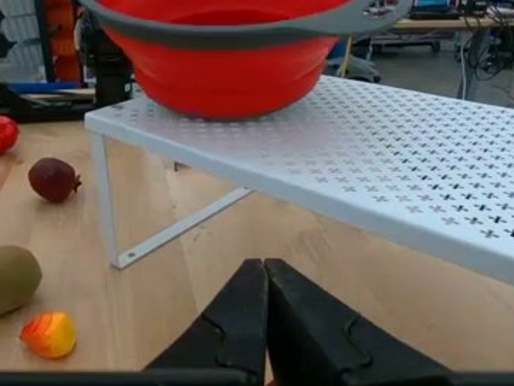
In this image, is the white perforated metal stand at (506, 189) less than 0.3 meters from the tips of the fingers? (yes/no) yes
